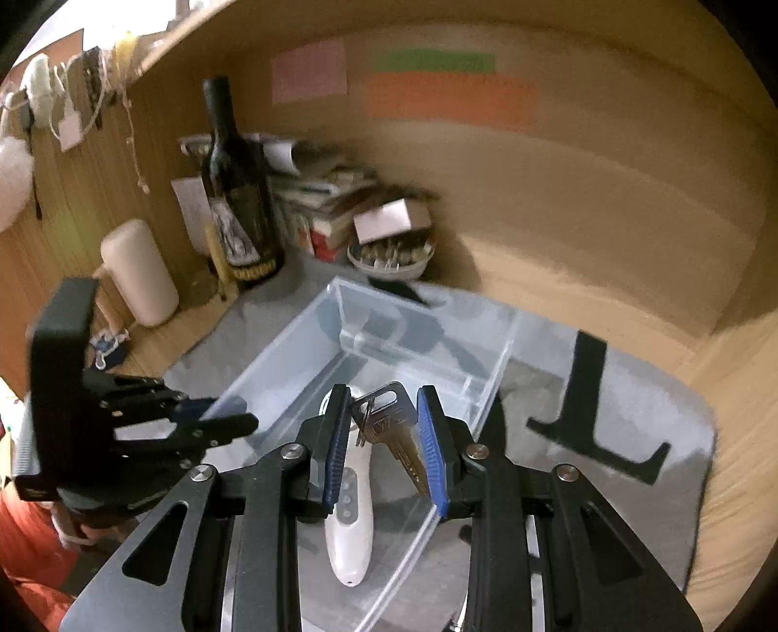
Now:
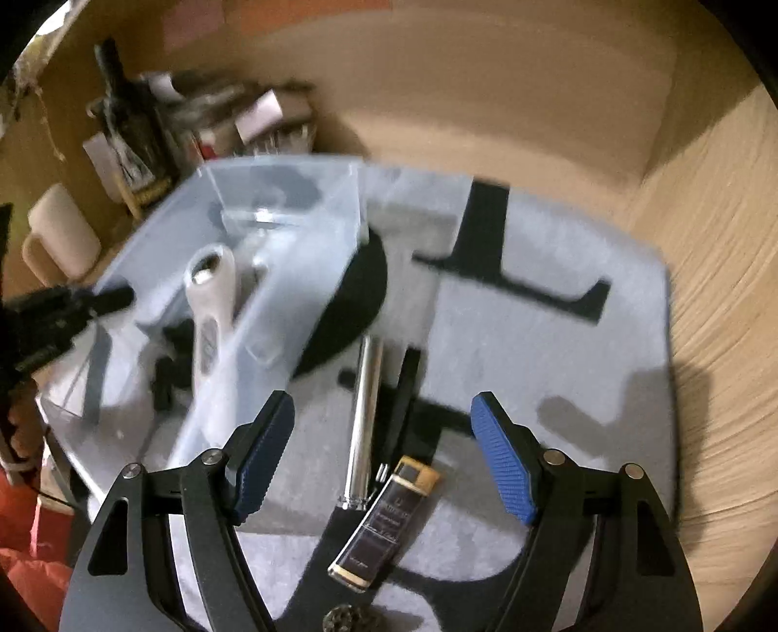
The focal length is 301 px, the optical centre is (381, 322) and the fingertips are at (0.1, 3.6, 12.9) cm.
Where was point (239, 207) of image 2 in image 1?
[361, 330]
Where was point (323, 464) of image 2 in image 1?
[439, 598]
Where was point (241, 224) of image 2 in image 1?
[360, 347]
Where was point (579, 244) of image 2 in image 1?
[655, 409]
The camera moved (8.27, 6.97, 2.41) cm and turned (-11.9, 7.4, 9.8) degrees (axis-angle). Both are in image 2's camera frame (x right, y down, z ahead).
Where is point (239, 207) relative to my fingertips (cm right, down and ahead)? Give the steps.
Same point in image 1: (361, 330)
Lens distortion: too large to triangulate
Estimated depth ≈ 26.3 cm
Right of the camera ≈ -14.3 cm
Down from the camera ≈ -11.5 cm
Offset = (right, down, depth) − fingertips = (-14.3, -11.5, 26.3) − (0.1, 3.6, 12.9) = (-14.4, -15.1, 13.4) cm
Would the fingertips close on that exact spot? no
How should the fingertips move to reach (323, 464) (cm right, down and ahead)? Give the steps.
Same point in image 1: (439, 598)
Lens distortion: too large to triangulate
Estimated depth ≈ 15.7 cm
Right of the camera ≈ -3.3 cm
Down from the camera ≈ 8.2 cm
Offset = (right, down, depth) − fingertips = (-3.3, 8.2, 15.7) − (0.1, 3.6, 12.9) = (-3.4, 4.6, 2.8) cm
Would the fingertips close on that exact spot? no
